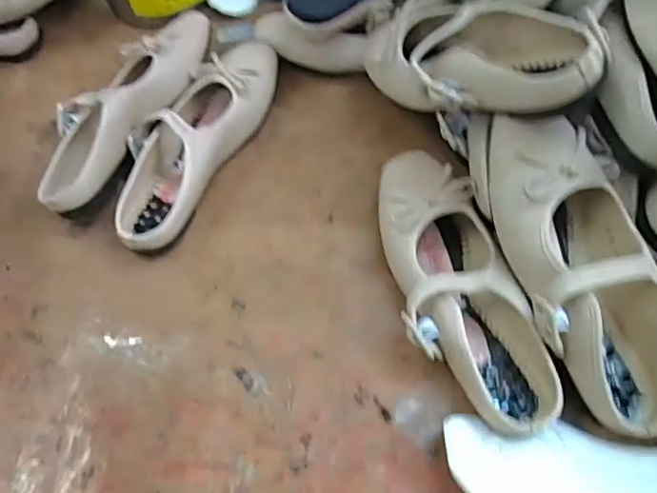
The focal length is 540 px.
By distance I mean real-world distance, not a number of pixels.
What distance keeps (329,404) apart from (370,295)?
0.097 meters

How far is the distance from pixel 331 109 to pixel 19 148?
329 millimetres

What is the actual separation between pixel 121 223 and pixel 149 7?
0.282 metres

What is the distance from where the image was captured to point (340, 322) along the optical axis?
0.450 meters

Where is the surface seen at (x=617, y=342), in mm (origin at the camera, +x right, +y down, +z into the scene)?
(216, 72, 404)

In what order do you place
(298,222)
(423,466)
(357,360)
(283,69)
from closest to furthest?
(423,466) < (357,360) < (298,222) < (283,69)

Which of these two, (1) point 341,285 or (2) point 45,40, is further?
(2) point 45,40

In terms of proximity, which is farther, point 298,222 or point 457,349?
point 298,222

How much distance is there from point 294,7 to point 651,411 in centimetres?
45.2

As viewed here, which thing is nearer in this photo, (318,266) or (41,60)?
(318,266)

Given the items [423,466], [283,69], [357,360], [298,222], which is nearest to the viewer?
[423,466]

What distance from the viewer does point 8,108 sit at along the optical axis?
1.956 ft

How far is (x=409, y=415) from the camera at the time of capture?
0.406 meters

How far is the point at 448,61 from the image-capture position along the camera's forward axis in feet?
1.344

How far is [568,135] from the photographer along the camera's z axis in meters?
0.393

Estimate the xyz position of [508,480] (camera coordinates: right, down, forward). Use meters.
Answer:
(0.129, 0.167, 0.386)

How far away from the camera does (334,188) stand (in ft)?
1.691

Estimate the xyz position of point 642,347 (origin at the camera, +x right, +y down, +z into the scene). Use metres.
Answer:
(0.228, 0.074, 0.392)

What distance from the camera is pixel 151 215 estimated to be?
1.669 feet

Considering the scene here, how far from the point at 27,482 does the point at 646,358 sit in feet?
1.534

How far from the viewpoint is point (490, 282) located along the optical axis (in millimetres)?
404

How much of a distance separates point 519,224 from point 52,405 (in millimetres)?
391

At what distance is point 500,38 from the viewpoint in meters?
0.424
